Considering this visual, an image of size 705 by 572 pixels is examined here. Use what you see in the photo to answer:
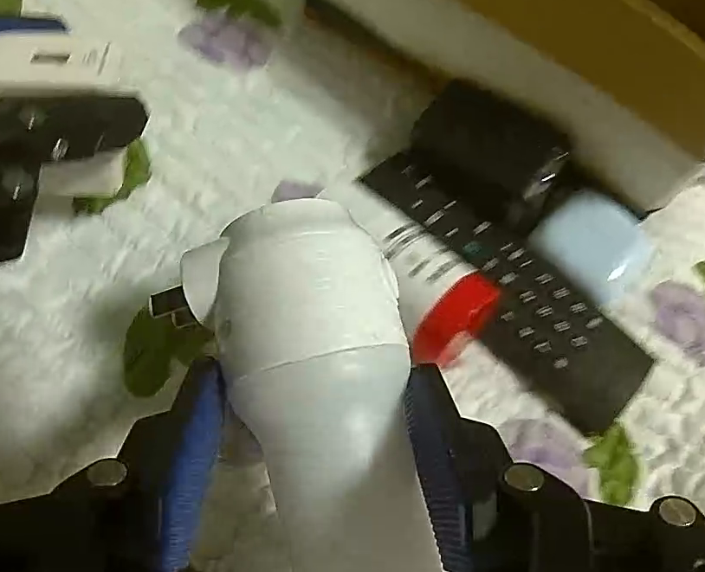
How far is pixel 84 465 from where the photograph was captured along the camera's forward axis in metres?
0.157

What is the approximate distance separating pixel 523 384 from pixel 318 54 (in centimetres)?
19.3

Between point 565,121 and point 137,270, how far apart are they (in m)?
0.190

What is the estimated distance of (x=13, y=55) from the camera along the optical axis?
13.0cm

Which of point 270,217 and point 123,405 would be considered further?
point 123,405

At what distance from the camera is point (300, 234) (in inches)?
4.48

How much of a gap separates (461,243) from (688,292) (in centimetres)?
12.0

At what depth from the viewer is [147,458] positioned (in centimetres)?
8.0

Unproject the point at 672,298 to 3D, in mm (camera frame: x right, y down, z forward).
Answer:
(151, 9, 220)

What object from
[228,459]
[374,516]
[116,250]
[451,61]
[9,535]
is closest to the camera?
[9,535]

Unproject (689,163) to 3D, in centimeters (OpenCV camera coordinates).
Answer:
(14.2, -4.7, 18.7)

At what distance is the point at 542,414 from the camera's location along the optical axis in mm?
192

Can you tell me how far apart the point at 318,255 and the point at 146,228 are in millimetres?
121

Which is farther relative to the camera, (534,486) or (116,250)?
(116,250)

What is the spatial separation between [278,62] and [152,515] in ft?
0.784

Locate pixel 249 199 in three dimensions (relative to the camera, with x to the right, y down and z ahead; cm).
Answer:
(-4.4, -3.7, 22.3)

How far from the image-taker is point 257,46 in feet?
0.843

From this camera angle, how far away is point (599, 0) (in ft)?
0.521

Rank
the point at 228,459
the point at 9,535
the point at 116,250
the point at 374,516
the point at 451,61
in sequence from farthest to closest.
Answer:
the point at 451,61 > the point at 116,250 > the point at 228,459 > the point at 374,516 > the point at 9,535

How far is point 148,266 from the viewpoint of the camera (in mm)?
198

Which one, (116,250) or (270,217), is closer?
(270,217)

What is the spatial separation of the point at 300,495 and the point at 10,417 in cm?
12.1

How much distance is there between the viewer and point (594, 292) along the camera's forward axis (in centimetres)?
21.0
